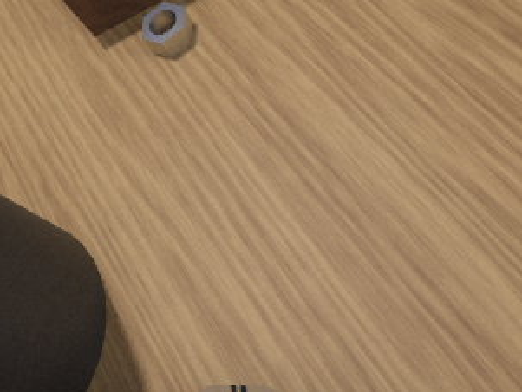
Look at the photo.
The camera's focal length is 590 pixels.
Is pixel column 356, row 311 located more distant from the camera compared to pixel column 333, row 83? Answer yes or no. no
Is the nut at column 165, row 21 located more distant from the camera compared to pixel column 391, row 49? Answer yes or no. yes
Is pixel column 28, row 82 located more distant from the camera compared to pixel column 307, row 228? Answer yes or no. yes
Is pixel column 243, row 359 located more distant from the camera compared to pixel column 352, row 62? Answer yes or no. no
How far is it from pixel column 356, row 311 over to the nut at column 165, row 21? 123 mm
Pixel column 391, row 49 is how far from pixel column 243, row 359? 100 mm
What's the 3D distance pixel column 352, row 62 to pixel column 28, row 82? 127 mm
